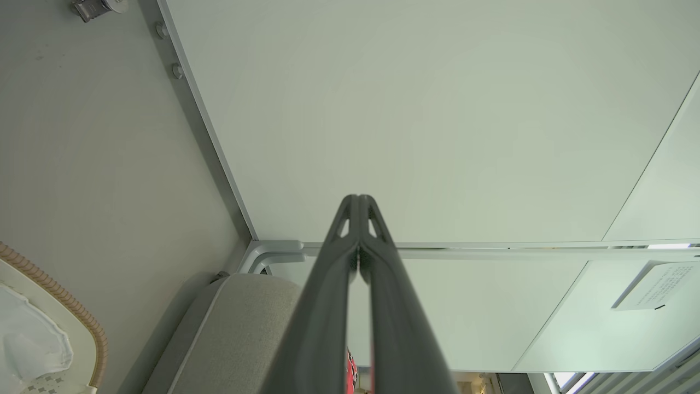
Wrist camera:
Input: Given point column 472, row 35 and point column 171, row 170, return the one farther from the camera. Tell me briefly.
Output: Point column 171, row 170, I'd say.
Input: Checking: how far is point column 275, row 43 from my camera right now, in metres? Tell me briefly.
Output: Roughly 0.559 m.
Input: In this picture, how far from the camera is point column 64, row 181, in metres? Tell me briefly.
Output: I'd say 0.415 m.
Input: Out of point column 331, row 148 and point column 443, row 64, which is closer in? Tell me briefly.
Output: That's point column 443, row 64.
Input: please estimate depth for point column 159, row 134
Report lengths in metres. Tell me briefly.
Output: Depth: 0.613 m.
